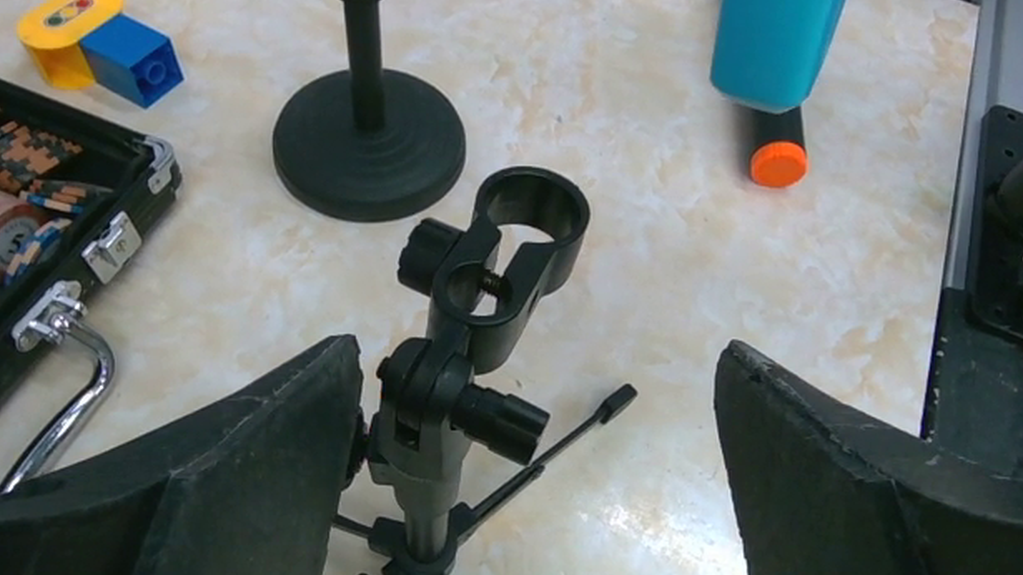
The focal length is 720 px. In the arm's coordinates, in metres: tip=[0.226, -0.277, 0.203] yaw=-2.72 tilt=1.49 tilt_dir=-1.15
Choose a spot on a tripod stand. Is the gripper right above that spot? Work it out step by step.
Tripod stand: pixel (454, 383)
Going straight down, the gripper lands at: (489, 573)
Error right in the picture ≈ -0.016 m
Error up in the picture ≈ -0.002 m
Picture right, in the arm's axes = (cos(yaw), sin(yaw)) = (cos(-2.72), sin(-2.72)) = (-0.912, -0.409)
Picture up, in the arm's axes = (-sin(yaw), cos(yaw)) = (0.409, -0.912)
Move = error right * picture right + error up * picture up = -0.016 * (-0.912, -0.409) + (-0.002) * (0.409, -0.912) = (0.014, 0.008) m
Target = tip + move = (0.226, -0.277) + (0.014, 0.008) = (0.240, -0.269) m
Distance to move = sqrt(0.014^2 + 0.008^2) = 0.016 m
Lined up (within 0.02 m)? 0.016 < 0.02, so yes
